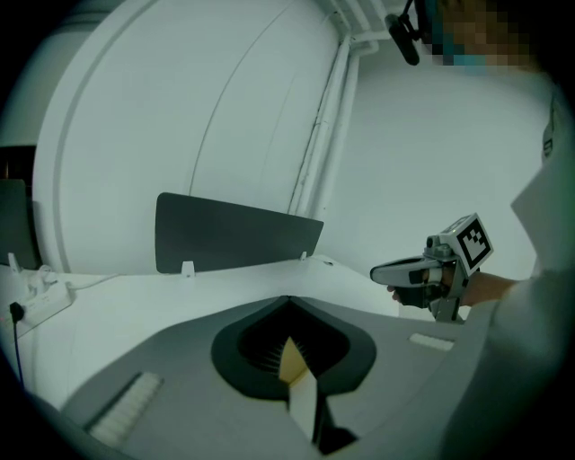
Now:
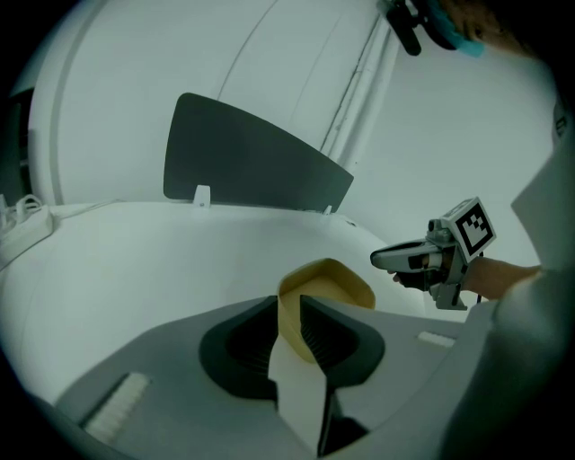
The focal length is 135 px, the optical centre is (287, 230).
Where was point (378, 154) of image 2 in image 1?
[345, 196]
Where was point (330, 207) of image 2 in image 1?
[305, 252]
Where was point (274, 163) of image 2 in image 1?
[245, 233]
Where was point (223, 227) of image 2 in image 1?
[207, 296]
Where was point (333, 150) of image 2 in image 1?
[300, 203]
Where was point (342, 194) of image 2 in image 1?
[315, 240]
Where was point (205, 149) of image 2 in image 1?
[186, 234]
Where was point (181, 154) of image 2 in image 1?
[168, 240]
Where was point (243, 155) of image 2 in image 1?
[218, 233]
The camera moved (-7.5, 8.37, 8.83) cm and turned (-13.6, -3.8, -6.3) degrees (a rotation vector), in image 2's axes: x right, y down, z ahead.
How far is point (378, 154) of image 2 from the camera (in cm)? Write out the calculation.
Same point in image 1: (345, 196)
Lens distortion: too large to triangulate
Depth by eye ≈ 67.8 cm
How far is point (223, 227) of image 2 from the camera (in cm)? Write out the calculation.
Same point in image 1: (207, 296)
Lens distortion: too large to triangulate
Depth by eye ≈ 28.4 cm
